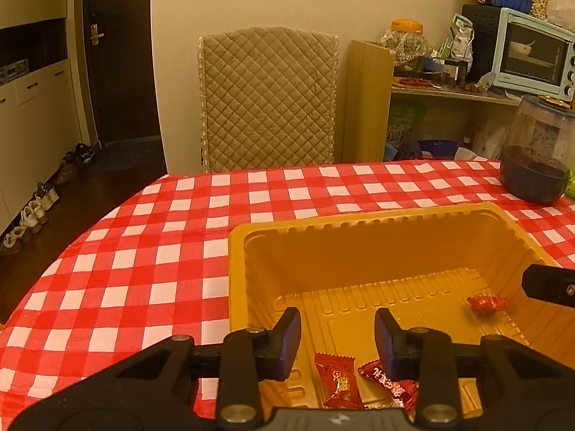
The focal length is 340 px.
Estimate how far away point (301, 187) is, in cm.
47.7
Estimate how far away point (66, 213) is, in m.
1.661
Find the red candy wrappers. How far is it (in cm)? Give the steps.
Location: (339, 382)
Endpoints: (322, 384), (356, 377)
Apparent size = √((356 − 322)² + (384 − 377)²) = 35 px
Real size ≈ 2.3 cm
Depth = focal length × real size / apparent size = 340 × 2.3 / 35 = 22.3 cm
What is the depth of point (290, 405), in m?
0.216
